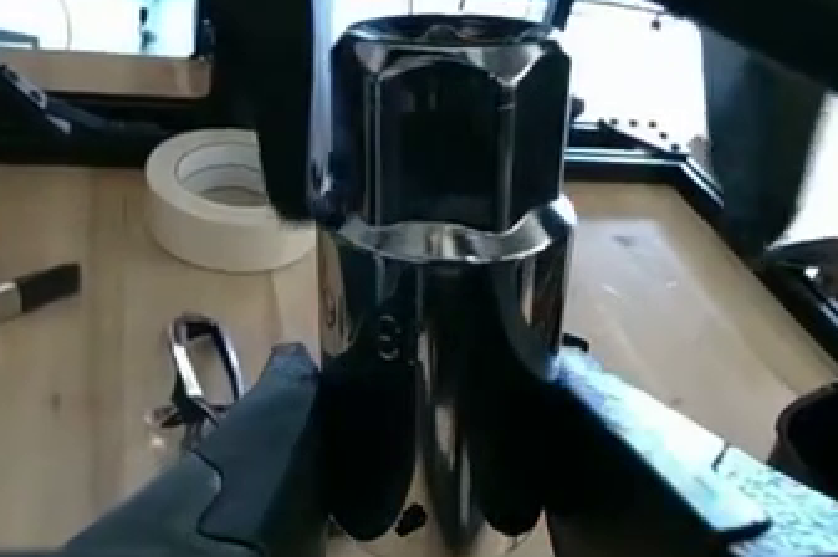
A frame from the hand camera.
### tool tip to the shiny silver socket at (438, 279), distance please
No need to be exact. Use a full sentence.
The Euclidean distance from the gripper fingertips to the shiny silver socket at (438, 279) is 3 cm.

